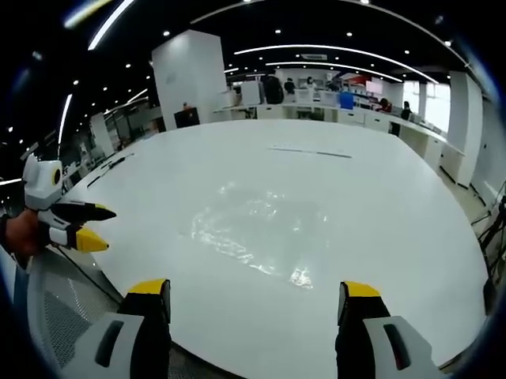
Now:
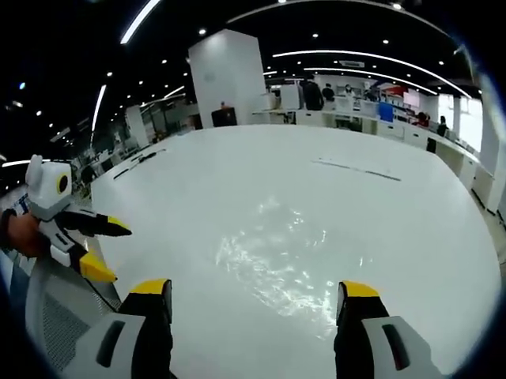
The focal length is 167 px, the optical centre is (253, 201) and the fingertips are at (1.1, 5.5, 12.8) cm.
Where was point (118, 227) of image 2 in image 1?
[104, 210]
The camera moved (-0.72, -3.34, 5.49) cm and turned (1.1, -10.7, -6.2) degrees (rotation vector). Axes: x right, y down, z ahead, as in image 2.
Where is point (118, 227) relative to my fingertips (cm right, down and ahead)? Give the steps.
In image 1: (104, 210)
Lens distortion: too large to triangulate
Estimated depth ≈ 19.9 cm
Right of the camera ≈ -21.6 cm
Down from the camera ≈ 4.1 cm
From the fingertips = (right, down, depth) − fingertips = (-21.6, 4.1, 19.9) − (1.1, 5.5, 12.8) = (-22.7, -1.4, 7.1) cm
Between the fingers? no
